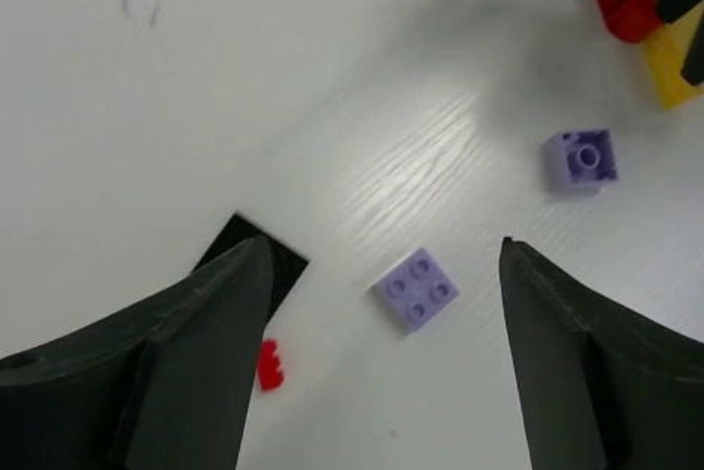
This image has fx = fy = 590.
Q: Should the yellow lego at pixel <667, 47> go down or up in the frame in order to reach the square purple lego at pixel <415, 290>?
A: down
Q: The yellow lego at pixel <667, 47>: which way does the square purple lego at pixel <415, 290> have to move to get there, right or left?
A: right
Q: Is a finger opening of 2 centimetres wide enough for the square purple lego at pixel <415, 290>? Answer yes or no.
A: No.
